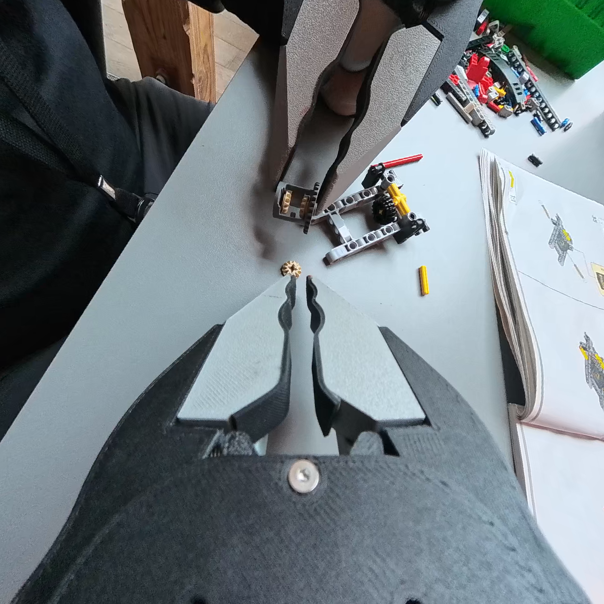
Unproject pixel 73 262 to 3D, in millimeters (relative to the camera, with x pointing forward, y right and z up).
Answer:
(175, -158, 27)

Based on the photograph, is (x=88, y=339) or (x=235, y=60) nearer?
(x=88, y=339)

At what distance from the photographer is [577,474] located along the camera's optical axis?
17.8 centimetres

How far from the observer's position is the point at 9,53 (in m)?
0.127

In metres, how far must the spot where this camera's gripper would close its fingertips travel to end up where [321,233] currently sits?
0.049

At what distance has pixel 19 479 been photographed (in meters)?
0.104

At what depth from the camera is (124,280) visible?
0.451 feet

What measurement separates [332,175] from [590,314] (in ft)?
0.916

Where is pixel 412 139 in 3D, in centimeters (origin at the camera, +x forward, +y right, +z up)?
(24.3, 10.6, 15.6)

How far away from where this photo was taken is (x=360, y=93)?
139mm

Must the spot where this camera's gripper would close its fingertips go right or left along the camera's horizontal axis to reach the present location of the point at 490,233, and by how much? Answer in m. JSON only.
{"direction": "right", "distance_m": 0.175}

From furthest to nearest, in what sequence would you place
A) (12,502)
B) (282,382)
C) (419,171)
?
1. (419,171)
2. (12,502)
3. (282,382)

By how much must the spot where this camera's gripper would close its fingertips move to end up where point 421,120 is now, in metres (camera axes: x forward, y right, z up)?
(0.103, 0.121, 0.170)

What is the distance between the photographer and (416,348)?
0.177m

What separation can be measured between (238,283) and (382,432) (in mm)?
118

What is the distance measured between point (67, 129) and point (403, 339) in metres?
0.256

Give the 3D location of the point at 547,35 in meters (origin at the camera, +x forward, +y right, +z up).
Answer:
(0.367, 0.356, 0.386)

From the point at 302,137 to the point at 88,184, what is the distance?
157 millimetres

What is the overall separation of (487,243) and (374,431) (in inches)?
9.49

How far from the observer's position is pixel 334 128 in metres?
0.217

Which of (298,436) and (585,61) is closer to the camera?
(298,436)

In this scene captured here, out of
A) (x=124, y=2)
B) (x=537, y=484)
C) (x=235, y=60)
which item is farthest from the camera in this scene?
(x=235, y=60)

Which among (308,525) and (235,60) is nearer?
(308,525)

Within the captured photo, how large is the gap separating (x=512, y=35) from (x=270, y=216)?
52.0 centimetres

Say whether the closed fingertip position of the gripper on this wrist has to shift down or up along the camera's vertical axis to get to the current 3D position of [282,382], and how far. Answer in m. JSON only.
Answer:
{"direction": "down", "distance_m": 0.037}

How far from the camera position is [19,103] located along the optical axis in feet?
0.427

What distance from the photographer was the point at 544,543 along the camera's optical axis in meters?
0.045
